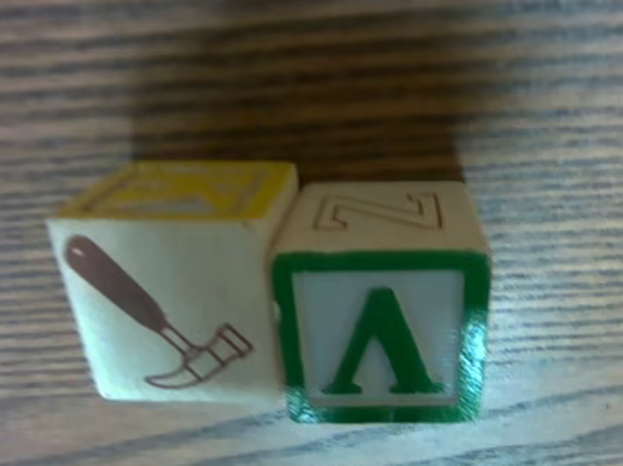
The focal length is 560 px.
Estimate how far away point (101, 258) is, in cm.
7.5
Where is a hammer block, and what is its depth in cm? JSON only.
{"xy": [161, 238], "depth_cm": 7.3}
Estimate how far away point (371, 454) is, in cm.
13.2
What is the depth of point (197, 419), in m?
0.127
